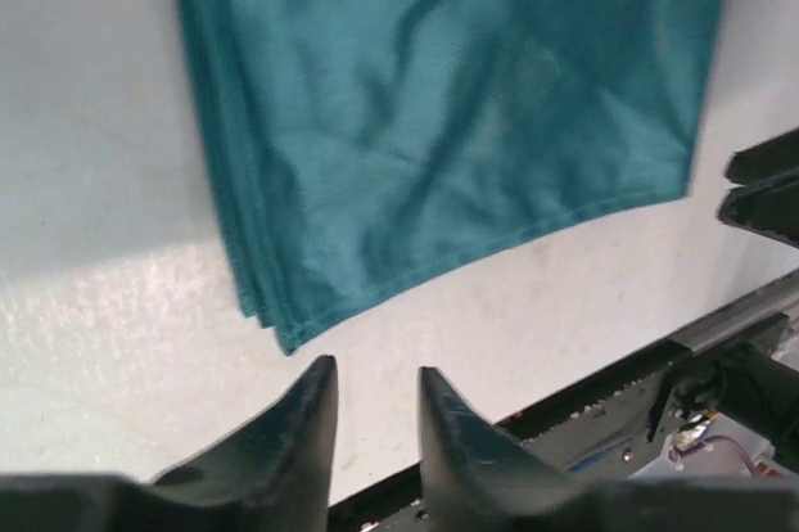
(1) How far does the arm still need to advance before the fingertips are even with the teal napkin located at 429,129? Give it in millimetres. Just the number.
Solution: 94
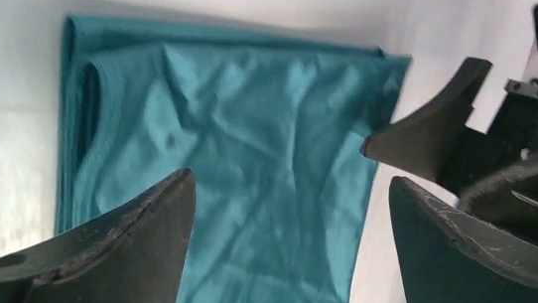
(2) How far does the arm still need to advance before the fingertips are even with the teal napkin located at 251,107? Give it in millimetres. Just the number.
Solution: 80
